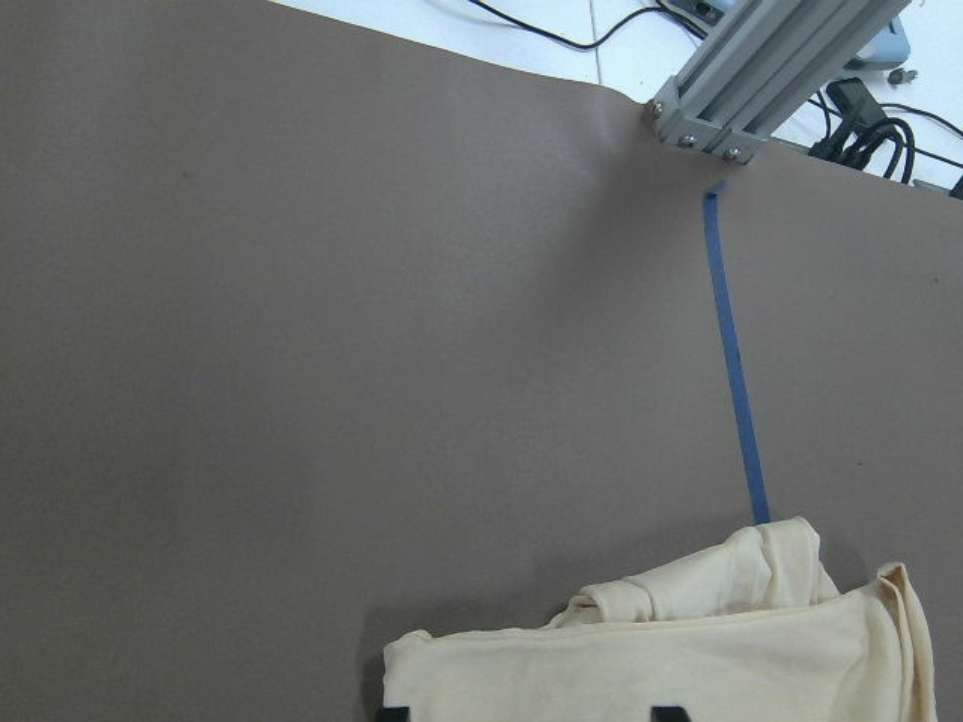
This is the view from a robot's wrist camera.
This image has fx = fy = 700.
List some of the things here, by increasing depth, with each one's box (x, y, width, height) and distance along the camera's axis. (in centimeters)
white cloth: [384, 519, 552, 203], 31.0 cm
black power adapter: [826, 78, 62, 56], 69.1 cm

